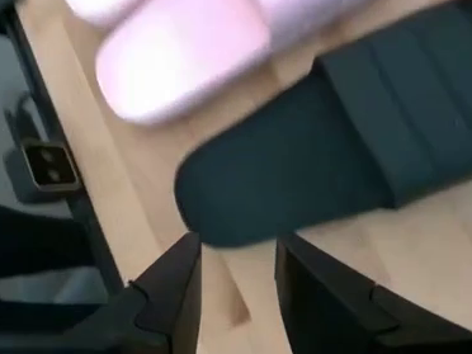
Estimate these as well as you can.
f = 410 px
Input: From the camera's viewpoint, should the dark bumpy slide at <462, 93> be moved left or right to close the sideways gap to the light pink slide at <168, 64>?
Output: left
Input: To touch the light pink slide at <168, 64>, would the camera have to travel farther than the wide strap at <444, 124> is from it?
Output: yes
Input: Which half of the photo could you skip when looking for the wide strap at <444, 124>, left or right?
Output: left
